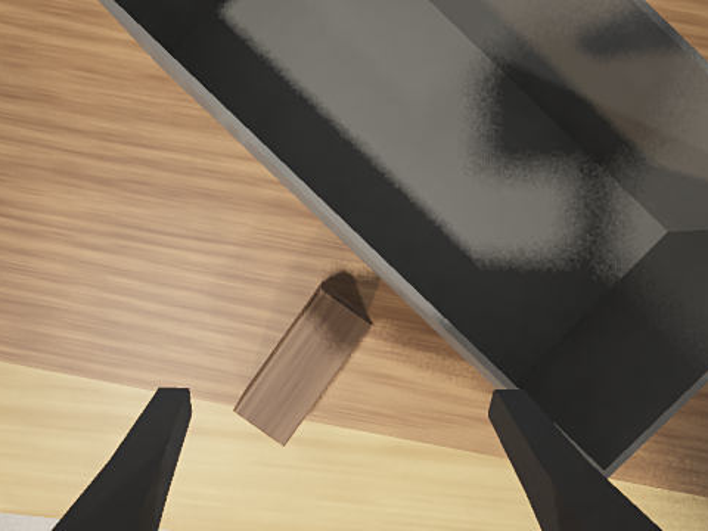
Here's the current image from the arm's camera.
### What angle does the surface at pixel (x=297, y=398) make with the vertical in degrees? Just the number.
90

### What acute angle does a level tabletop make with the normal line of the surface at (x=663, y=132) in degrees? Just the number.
0

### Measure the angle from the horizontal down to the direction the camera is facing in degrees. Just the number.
86

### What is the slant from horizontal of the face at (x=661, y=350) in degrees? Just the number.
90

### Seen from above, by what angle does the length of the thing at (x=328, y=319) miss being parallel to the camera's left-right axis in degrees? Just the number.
54

